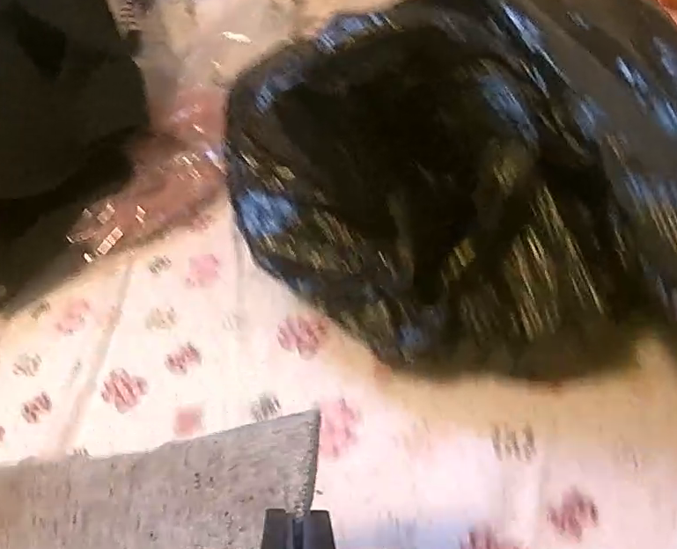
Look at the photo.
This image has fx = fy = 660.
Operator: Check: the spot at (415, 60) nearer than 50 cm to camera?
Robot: yes
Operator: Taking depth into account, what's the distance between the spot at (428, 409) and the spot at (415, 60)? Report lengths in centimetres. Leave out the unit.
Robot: 17.3
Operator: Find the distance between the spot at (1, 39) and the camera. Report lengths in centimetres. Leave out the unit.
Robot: 48.9
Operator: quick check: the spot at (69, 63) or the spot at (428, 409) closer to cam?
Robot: spot at (428, 409)
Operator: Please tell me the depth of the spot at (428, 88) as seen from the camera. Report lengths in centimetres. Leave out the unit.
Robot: 31.8
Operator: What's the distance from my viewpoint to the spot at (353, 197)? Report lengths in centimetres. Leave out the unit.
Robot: 32.4
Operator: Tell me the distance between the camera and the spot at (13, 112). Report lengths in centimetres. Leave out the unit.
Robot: 47.6
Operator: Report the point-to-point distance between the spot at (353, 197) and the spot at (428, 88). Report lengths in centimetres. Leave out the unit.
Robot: 6.7
